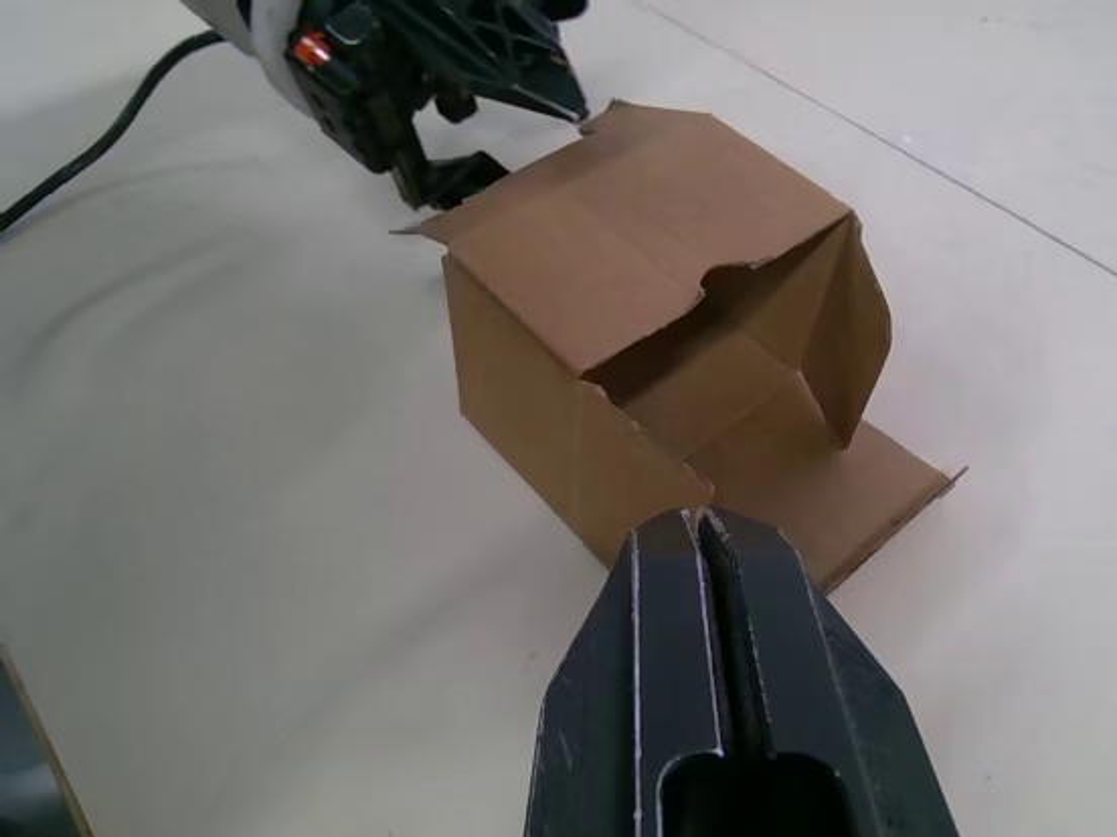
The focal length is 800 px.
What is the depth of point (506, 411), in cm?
22.7
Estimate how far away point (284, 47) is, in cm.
24.0
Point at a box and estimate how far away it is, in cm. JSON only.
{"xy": [672, 318], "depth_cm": 19.7}
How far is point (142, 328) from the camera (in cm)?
27.8
